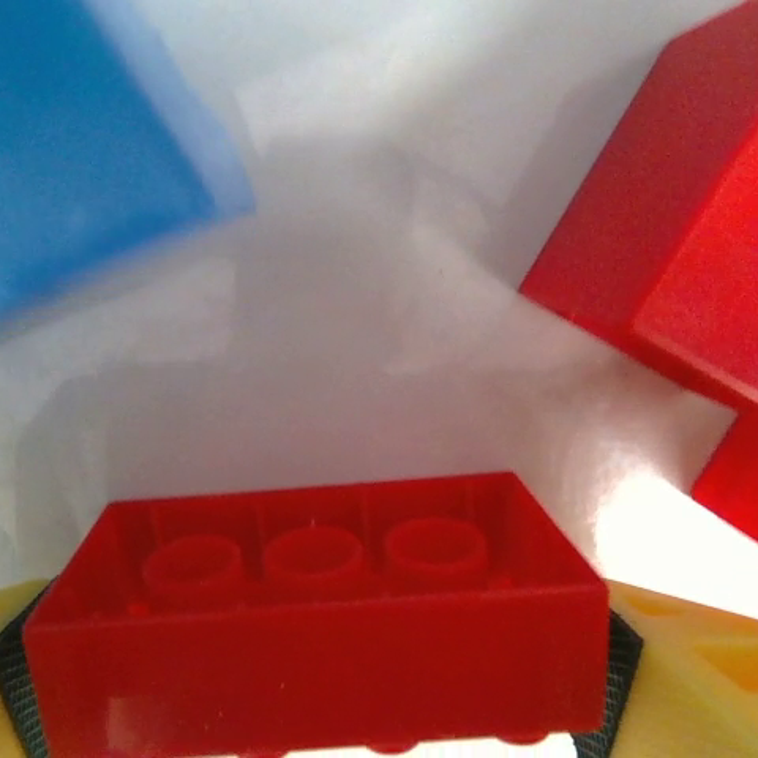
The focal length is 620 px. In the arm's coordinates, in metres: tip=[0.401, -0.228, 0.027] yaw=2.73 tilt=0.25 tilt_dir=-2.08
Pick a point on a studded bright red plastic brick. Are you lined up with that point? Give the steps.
Studded bright red plastic brick: pixel (395, 615)
Going straight down, the gripper lands at: (314, 609)
Gap right in the image ≈ 0.007 m
Gap up in the image ≈ 0.016 m
Image right, in the arm's axes = (cos(yaw), sin(yaw)) = (cos(2.73), sin(2.73)) = (-0.916, 0.400)
Image up, in the arm's axes = (-sin(yaw), cos(yaw)) = (-0.400, -0.916)
Move = gap right × image right + gap up × image up = 0.007 × (-0.916, 0.400) + 0.016 × (-0.400, -0.916) = (-0.013, -0.012) m
Goal = tip + move = (0.401, -0.228) + (-0.013, -0.012) = (0.388, -0.240) m
Distance to move = √((-0.013)² + (-0.012)²) = 0.018 m
Lined up (within 0.02 m)? 0.018 < 0.02, so yes
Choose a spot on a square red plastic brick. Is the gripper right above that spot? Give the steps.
Square red plastic brick: pixel (676, 253)
Going straight down, the gripper lands at: (314, 609)
Gap right in the image ≈ 0.034 m
Gap up in the image ≈ 0.052 m
Image right, in the arm's axes = (cos(yaw), sin(yaw)) = (cos(2.73), sin(2.73)) = (-0.916, 0.400)
Image up, in the arm's axes = (-sin(yaw), cos(yaw)) = (-0.400, -0.916)
Move = gap right × image right + gap up × image up = 0.034 × (-0.916, 0.400) + 0.052 × (-0.400, -0.916) = (-0.052, -0.034) m
Goal = tip + move = (0.401, -0.228) + (-0.052, -0.034) = (0.349, -0.262) m
Distance to move = √((-0.052)² + (-0.034)²) = 0.062 m
Lined up (within 0.02 m)? 0.062 ≥ 0.02, so no
